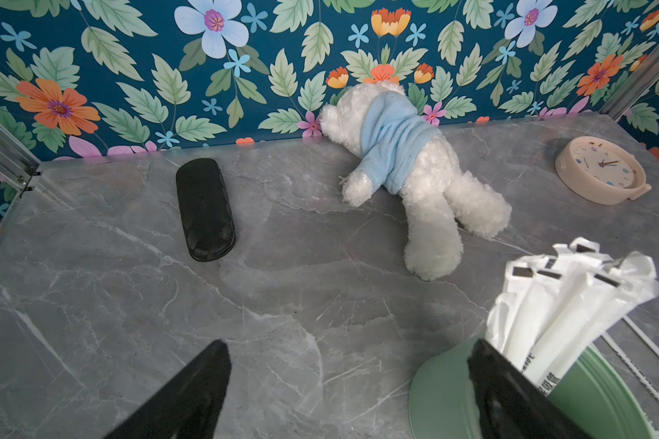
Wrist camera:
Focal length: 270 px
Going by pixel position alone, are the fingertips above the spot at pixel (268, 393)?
Yes.
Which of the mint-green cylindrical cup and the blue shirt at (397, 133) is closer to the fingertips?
The mint-green cylindrical cup.
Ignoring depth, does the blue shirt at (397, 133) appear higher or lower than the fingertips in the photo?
Higher.
